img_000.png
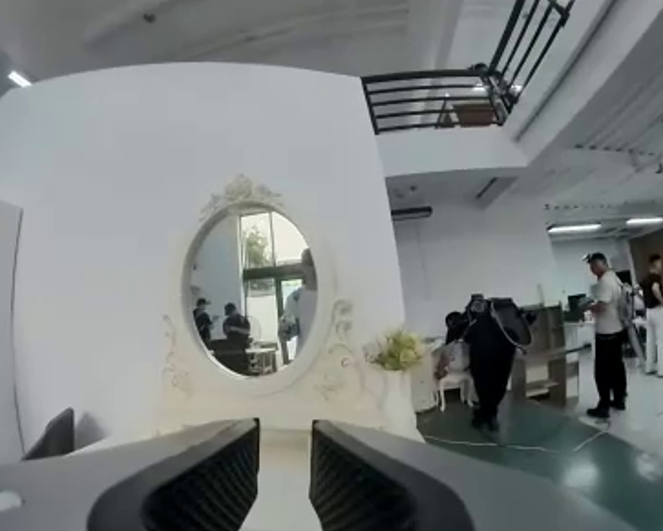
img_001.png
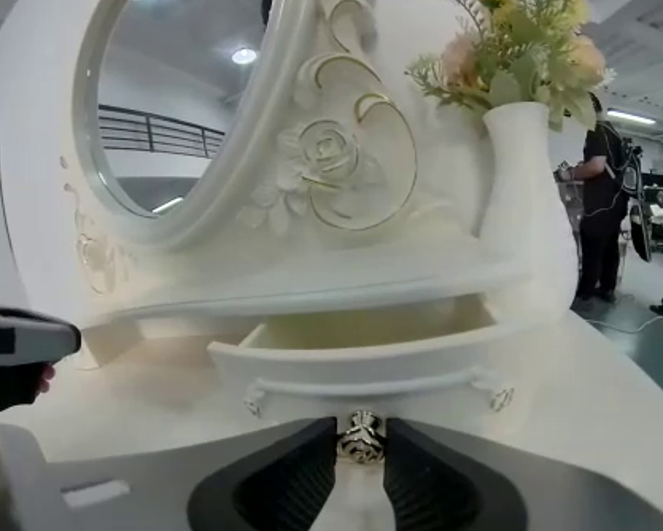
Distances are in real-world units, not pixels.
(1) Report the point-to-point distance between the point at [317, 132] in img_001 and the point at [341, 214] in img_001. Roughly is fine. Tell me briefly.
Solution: Close to 8 centimeters.
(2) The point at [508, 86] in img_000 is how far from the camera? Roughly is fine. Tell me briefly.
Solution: 260 centimeters, roughly.
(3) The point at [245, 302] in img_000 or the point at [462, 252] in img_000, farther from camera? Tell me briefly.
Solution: The point at [462, 252] in img_000 is the farther one.
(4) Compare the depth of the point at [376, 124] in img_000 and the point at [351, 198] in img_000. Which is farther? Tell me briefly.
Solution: The farther one is the point at [376, 124] in img_000.
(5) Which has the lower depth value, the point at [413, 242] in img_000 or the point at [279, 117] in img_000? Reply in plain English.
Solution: The point at [279, 117] in img_000, by the look of it.
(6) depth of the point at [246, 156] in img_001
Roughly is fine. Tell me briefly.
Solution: Roughly 25 centimeters from the viewpoint.
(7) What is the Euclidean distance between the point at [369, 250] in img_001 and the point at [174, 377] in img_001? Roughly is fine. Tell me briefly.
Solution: About 28 centimeters apart.
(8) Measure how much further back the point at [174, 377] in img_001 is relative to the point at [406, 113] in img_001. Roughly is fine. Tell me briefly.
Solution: 4 centimeters.
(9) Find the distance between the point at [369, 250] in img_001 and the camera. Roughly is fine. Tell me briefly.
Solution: Its depth is about 24 centimeters.
